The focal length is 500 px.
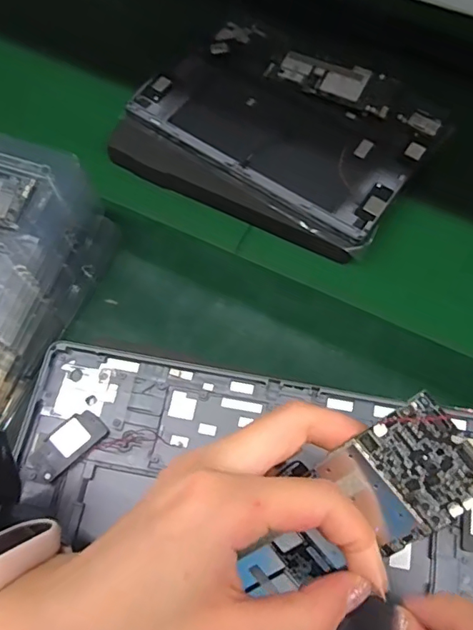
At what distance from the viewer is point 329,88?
19.27 inches

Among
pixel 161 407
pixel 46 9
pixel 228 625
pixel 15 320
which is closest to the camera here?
pixel 228 625

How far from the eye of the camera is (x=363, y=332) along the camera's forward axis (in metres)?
0.397

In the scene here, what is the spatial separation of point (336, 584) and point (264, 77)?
0.470 meters

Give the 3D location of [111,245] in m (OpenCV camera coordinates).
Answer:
(-0.106, -0.057, 0.431)

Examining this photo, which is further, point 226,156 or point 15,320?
point 226,156

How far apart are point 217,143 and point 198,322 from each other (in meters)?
0.170

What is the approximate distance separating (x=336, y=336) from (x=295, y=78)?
26.4 centimetres

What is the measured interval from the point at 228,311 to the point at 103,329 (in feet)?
0.331

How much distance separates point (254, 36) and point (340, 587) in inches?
20.70

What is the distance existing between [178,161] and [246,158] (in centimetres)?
6.1

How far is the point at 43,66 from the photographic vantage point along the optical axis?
84.7cm

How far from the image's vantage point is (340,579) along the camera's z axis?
0.156 m

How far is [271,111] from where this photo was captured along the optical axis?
0.487m

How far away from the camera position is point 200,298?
418 millimetres

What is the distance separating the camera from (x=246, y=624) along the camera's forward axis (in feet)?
0.459

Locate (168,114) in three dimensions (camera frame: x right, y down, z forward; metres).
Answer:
(-0.063, -0.185, 0.488)

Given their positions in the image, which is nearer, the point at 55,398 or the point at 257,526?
the point at 257,526

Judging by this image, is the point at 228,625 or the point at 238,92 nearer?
the point at 228,625

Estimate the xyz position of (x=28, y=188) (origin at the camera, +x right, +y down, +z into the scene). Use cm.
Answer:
(-15.8, -9.5, 39.6)

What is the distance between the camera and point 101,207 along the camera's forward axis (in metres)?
0.433

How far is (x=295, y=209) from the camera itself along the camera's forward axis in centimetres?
43.4

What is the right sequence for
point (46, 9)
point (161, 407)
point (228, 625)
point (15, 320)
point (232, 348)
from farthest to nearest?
point (46, 9) > point (232, 348) > point (15, 320) > point (161, 407) > point (228, 625)
